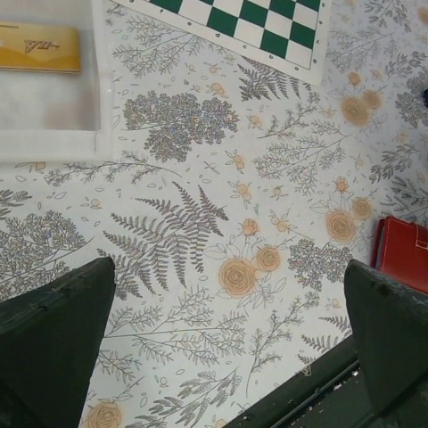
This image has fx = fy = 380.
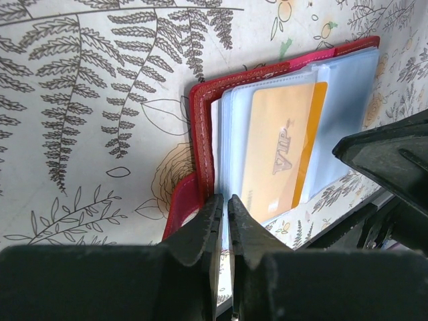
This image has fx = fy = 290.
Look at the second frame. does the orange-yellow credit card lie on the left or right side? Right
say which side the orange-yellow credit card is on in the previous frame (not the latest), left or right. Left
